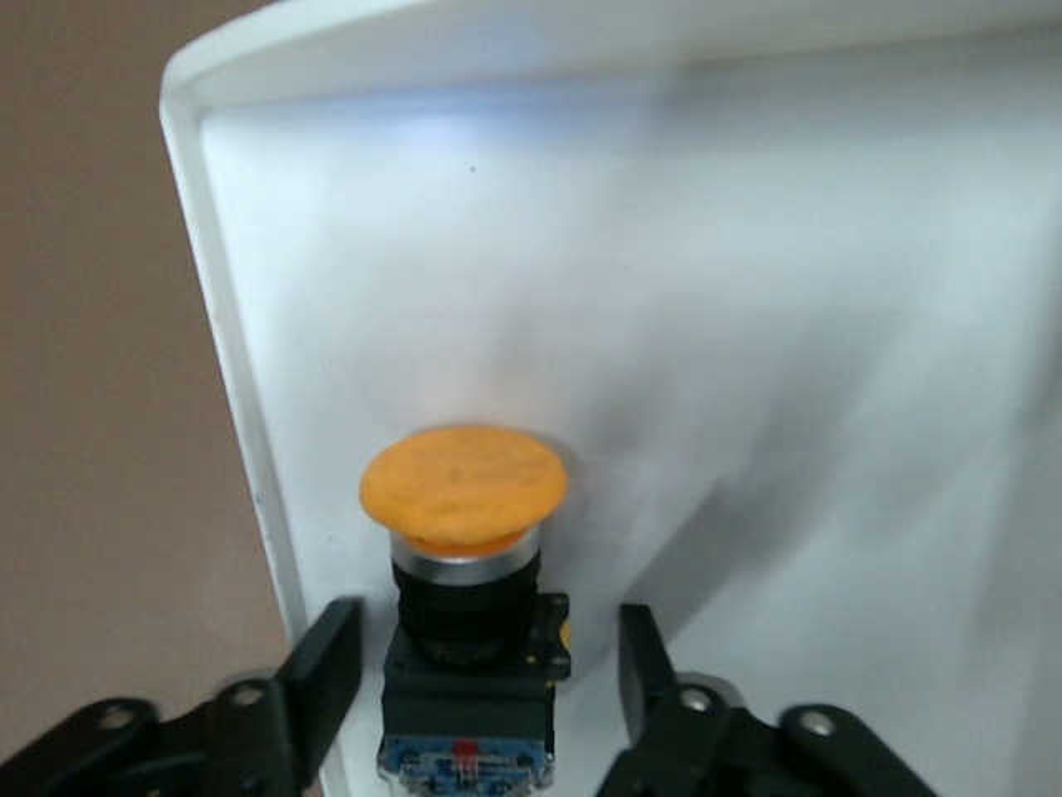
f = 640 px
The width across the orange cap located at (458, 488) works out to 2.6 centimetres.
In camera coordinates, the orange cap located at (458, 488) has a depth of 12.2 centimetres.
